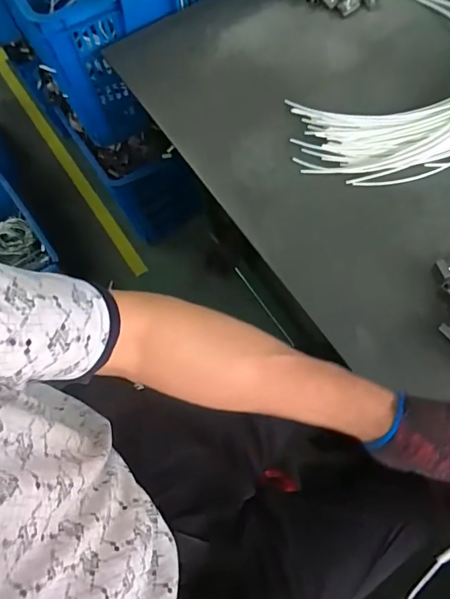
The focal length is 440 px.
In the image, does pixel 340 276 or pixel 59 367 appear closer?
pixel 59 367

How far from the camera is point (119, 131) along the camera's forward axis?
46.64 inches

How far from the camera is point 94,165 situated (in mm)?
1361

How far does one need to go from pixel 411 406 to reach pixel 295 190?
17.68 inches

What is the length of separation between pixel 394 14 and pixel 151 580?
40.51 inches

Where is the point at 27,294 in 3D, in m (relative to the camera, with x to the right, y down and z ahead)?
(-0.126, -0.003, 0.296)

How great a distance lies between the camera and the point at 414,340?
1.905ft

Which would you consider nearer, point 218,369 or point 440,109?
point 218,369

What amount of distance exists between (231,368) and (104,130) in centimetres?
95.6

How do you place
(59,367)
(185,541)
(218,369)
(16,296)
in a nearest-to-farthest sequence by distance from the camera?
(16,296) → (59,367) → (218,369) → (185,541)

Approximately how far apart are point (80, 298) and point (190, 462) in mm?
244

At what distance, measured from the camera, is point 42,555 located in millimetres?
275

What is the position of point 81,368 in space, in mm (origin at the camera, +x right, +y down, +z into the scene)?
(-110, 54, 352)

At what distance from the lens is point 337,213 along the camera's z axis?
0.692 meters

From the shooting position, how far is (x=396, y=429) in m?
0.366

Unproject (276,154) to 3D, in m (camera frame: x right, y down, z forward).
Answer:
(0.088, -0.246, 0.738)

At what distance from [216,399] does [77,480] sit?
0.132 metres

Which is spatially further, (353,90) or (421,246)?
(353,90)

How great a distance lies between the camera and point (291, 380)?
0.383 meters

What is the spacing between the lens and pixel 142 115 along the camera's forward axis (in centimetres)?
117.4

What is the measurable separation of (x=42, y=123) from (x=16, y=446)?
6.104 ft

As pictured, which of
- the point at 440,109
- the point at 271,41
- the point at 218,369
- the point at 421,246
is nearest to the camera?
the point at 218,369

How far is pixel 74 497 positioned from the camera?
0.318 m
